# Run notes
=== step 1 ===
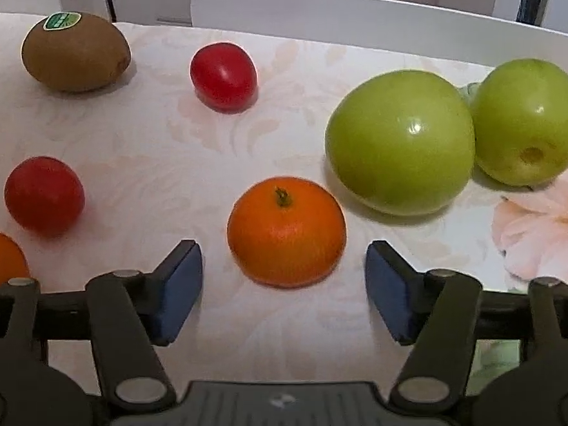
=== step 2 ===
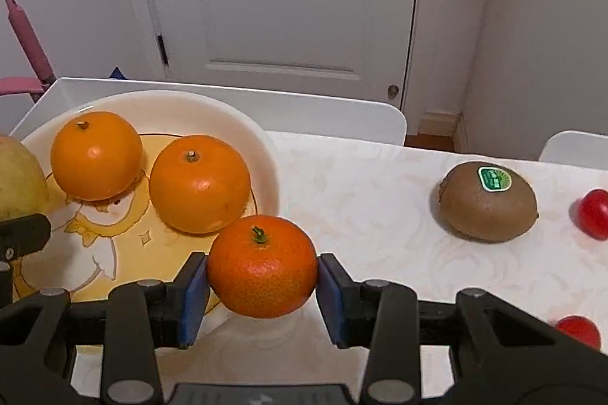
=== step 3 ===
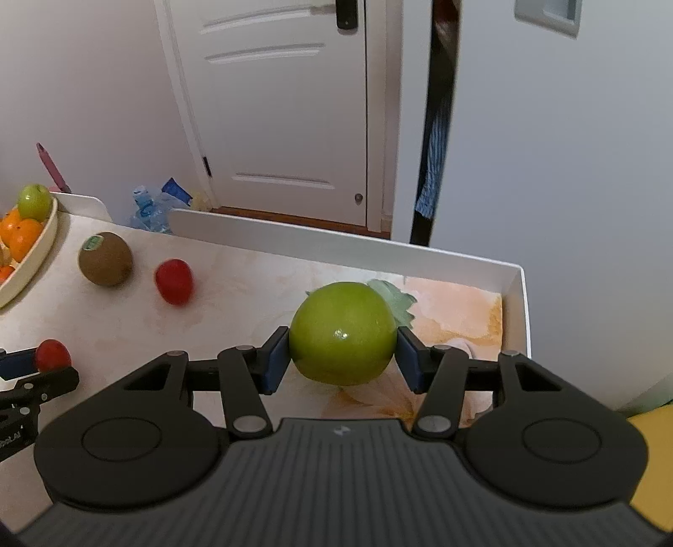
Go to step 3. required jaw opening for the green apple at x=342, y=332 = 4.3cm
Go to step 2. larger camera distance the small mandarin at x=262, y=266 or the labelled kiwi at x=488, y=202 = the labelled kiwi
